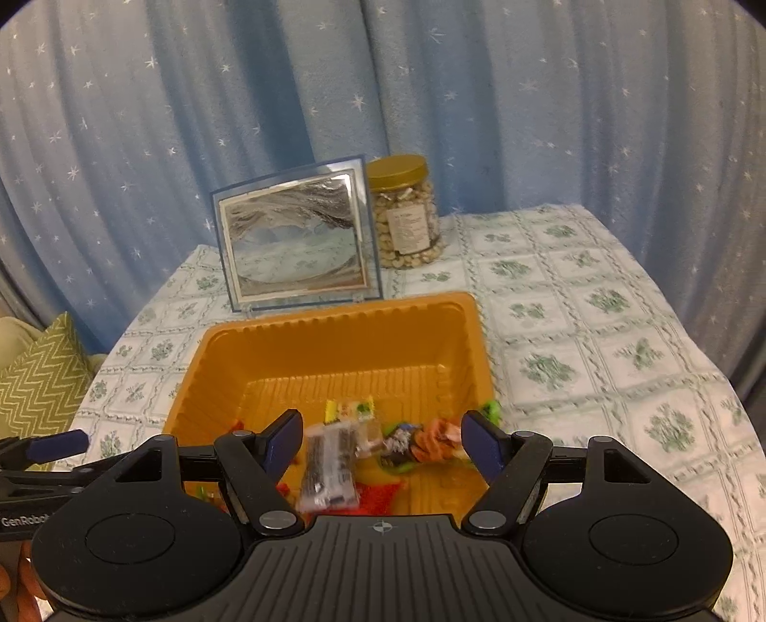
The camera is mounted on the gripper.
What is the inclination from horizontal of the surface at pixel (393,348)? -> 80 degrees
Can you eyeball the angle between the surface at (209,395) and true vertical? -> 13 degrees
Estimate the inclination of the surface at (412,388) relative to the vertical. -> 86 degrees
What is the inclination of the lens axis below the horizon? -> 38 degrees
